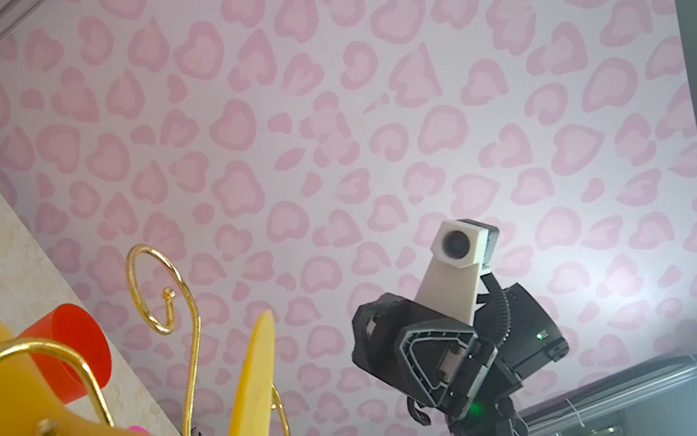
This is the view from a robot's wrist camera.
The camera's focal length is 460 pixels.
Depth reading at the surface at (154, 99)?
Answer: 26.2 in or so.
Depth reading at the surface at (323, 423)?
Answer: 35.7 in or so.
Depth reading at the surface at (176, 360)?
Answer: 31.6 in or so.
